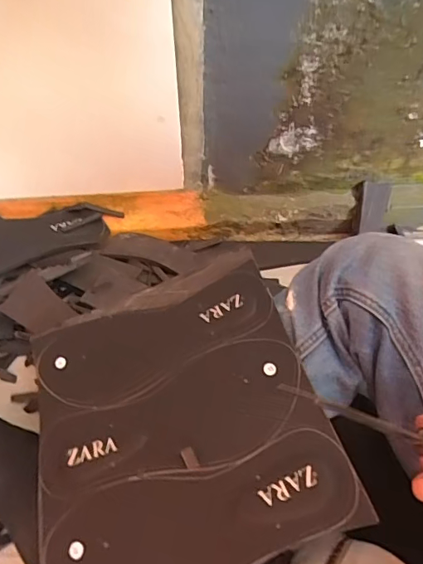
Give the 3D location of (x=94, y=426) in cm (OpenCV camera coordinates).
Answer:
(-10.9, 13.3, 44.0)

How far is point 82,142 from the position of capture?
0.622m

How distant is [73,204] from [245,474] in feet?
1.504

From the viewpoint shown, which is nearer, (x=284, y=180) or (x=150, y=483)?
(x=150, y=483)

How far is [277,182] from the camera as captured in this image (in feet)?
2.265

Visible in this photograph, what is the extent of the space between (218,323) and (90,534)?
0.684ft

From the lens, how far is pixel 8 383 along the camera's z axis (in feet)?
1.821

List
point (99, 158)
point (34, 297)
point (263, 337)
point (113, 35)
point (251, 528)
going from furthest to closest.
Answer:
point (99, 158), point (34, 297), point (113, 35), point (263, 337), point (251, 528)

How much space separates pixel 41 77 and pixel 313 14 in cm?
33.1

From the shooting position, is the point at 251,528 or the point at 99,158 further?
the point at 99,158

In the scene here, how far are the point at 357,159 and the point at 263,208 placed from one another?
0.149 m

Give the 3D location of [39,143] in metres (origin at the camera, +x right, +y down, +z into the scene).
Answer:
(-0.239, -0.191, 0.621)

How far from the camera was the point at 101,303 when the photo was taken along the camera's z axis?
0.590 meters

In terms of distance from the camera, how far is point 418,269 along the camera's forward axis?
0.424 metres

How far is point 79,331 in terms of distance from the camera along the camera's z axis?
0.498 metres

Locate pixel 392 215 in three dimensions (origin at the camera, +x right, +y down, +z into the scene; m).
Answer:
(0.263, -0.099, 0.689)

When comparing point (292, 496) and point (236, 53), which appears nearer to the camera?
point (292, 496)

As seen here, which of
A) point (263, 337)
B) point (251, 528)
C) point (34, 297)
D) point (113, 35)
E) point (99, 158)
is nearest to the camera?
point (251, 528)

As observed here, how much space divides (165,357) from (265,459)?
0.432 ft

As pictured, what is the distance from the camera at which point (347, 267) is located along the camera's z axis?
1.456 feet

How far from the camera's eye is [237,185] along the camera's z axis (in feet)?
2.263

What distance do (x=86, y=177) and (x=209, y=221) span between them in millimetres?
190

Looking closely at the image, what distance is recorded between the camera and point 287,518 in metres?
0.367
